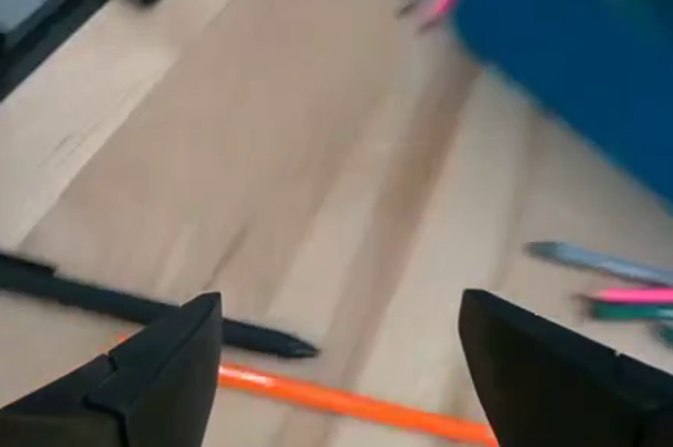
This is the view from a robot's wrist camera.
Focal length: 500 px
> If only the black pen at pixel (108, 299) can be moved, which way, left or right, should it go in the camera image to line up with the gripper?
right
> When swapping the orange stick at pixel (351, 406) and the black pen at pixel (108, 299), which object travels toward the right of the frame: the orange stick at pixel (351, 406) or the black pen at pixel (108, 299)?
the black pen
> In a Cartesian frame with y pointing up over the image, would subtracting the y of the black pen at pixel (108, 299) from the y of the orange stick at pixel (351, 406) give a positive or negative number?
negative
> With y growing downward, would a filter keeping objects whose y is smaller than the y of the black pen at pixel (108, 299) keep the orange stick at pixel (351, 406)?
no
